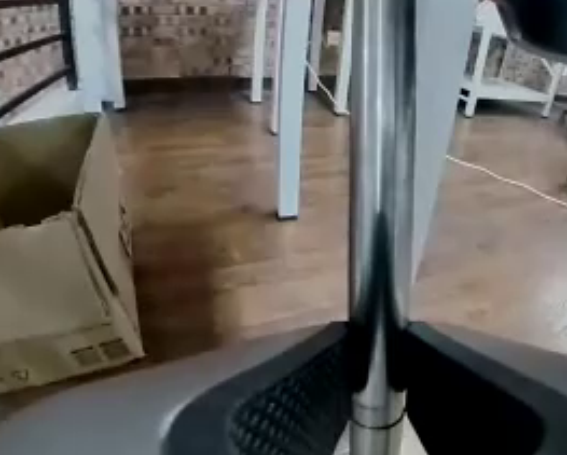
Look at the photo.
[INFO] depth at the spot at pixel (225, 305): 0.660 m.
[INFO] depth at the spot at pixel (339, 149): 1.259 m.
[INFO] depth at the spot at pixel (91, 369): 0.526 m.
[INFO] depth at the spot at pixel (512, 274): 0.682 m.
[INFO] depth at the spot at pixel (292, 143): 0.758 m.
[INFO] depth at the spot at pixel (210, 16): 1.654 m.
